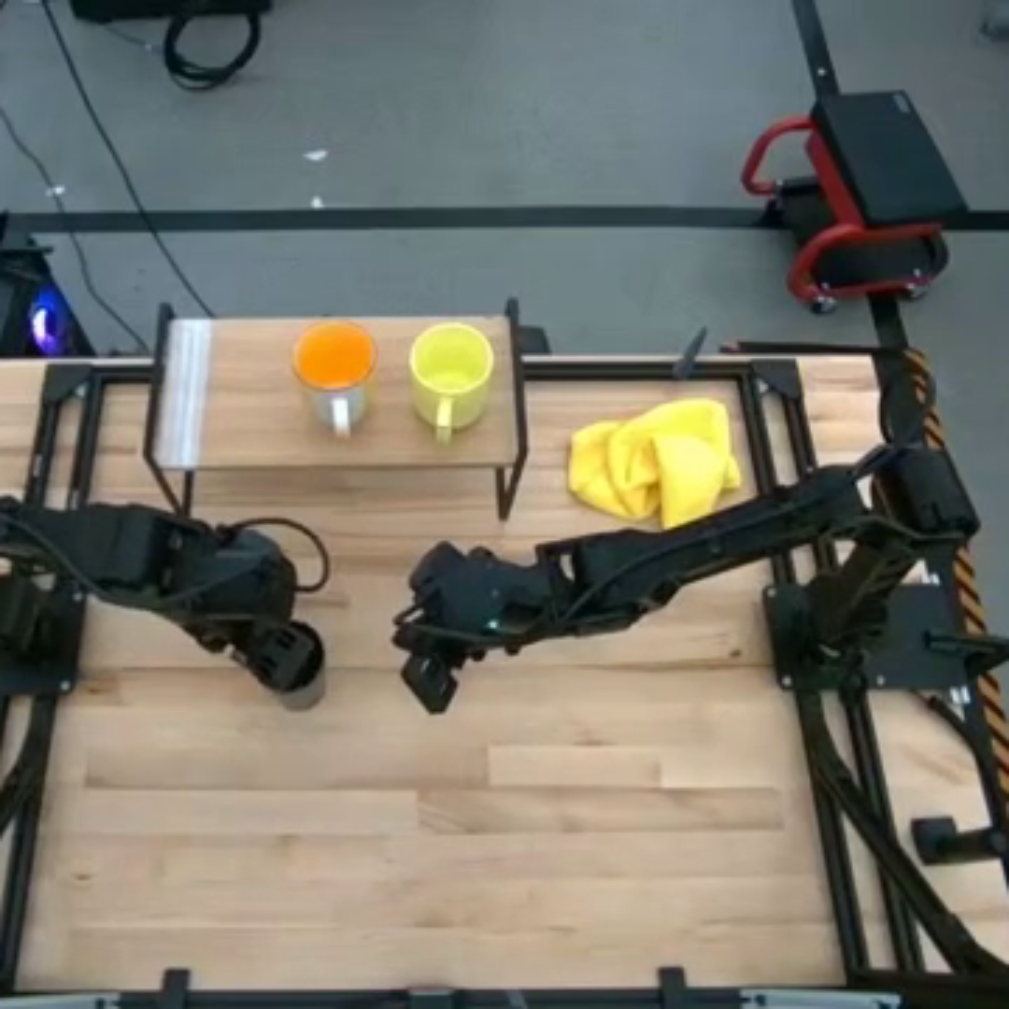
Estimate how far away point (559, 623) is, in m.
0.731
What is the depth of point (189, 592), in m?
0.725
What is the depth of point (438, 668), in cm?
80.1
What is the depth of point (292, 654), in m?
0.814
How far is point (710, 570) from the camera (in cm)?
71.8
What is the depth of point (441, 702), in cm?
79.6
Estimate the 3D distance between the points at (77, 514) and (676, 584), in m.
0.485
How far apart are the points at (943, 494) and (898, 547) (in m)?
0.052
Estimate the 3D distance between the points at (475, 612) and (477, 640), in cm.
10.7
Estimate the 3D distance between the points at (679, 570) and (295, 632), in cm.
34.7
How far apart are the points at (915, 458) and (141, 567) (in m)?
0.606
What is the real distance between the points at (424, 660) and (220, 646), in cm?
19.6
